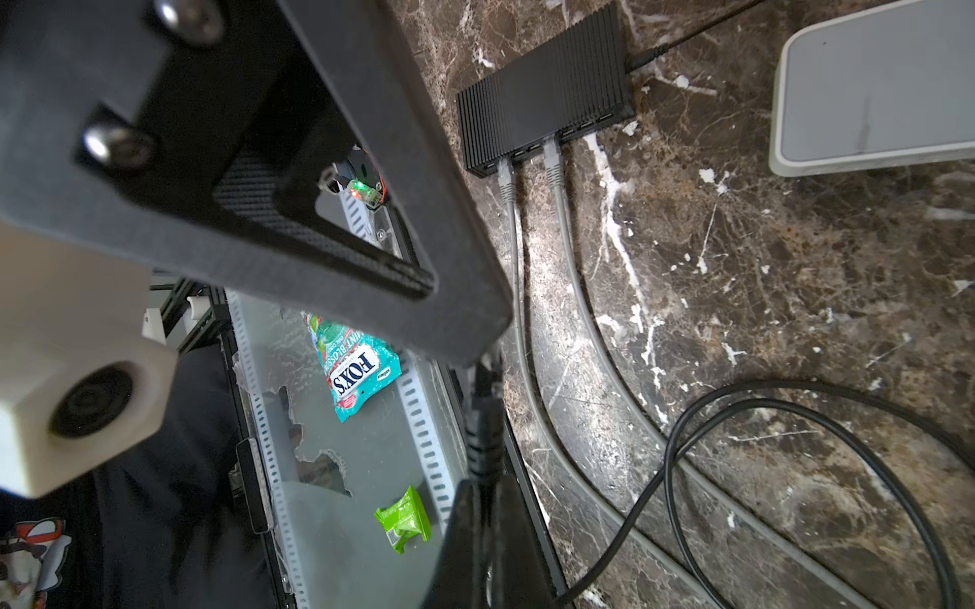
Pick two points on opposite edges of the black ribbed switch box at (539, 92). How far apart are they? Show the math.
Actual span ~ 13.6 cm
Edges: (459, 125), (624, 58)
Span in the image = sqrt((624 - 459)**2 + (125 - 58)**2) = 178 px
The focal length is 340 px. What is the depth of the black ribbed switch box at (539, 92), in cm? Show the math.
Distance from the camera = focal length * actual span / span in the image = 340 * 13.6 / 178 = 26.0 cm
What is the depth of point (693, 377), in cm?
23.8
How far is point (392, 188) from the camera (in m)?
0.06
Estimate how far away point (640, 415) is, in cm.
25.2
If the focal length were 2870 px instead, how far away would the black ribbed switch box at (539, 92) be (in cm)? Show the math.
Distance from the camera = focal length * actual span / span in the image = 2870 * 13.6 / 178 = 219.3 cm
